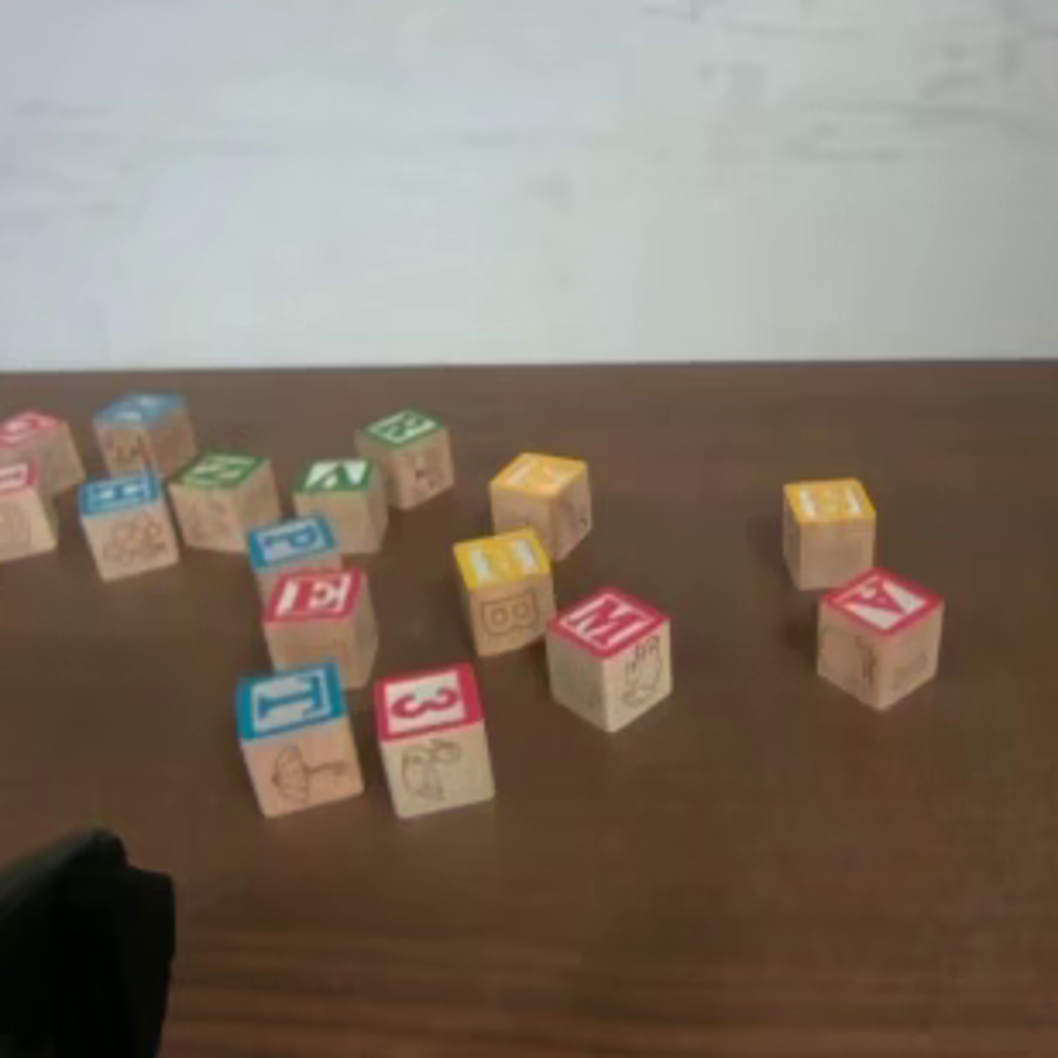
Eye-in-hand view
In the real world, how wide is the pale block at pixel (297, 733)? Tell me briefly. The real width of the pale block at pixel (297, 733) is roughly 3.0 cm.
